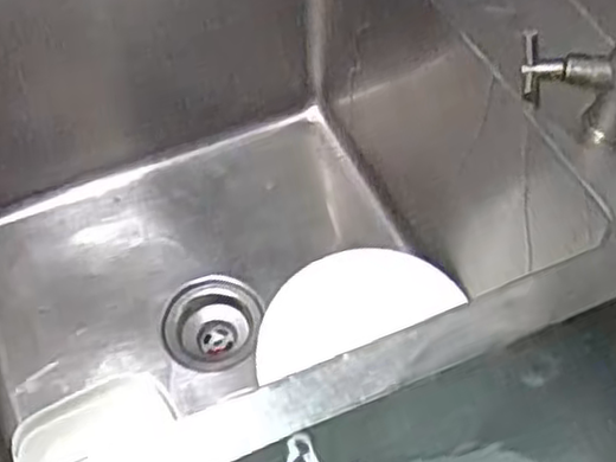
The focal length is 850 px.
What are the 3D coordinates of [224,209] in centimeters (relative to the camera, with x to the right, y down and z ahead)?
(-10.1, -2.6, 102.0)

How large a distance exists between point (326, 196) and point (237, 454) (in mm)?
540

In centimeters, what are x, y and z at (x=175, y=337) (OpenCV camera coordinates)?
(-14.9, 11.9, 94.9)

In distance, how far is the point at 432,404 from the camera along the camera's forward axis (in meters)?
0.52

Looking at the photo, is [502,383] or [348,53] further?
[348,53]

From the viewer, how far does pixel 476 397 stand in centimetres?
52.5

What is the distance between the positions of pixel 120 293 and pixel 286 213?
8.41 inches

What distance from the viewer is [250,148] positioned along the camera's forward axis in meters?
1.06

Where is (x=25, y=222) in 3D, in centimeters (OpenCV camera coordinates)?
(-33.9, -1.1, 100.6)

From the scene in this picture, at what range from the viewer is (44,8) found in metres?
0.86

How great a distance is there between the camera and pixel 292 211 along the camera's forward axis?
1.00 m

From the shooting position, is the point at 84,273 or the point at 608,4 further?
the point at 84,273

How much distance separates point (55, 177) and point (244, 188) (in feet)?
0.79

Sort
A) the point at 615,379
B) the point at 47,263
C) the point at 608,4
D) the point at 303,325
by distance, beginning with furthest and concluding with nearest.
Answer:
1. the point at 47,263
2. the point at 303,325
3. the point at 608,4
4. the point at 615,379

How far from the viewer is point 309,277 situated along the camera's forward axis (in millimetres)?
902

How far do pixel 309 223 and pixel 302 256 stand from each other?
0.04 meters

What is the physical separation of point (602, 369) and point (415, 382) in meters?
0.12

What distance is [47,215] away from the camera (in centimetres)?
100.7

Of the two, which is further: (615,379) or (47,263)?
(47,263)

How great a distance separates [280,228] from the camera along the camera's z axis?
0.99 m

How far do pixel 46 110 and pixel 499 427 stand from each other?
2.312 ft

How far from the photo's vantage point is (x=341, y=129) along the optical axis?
109.8cm

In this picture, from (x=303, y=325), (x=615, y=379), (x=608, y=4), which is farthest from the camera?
(x=303, y=325)
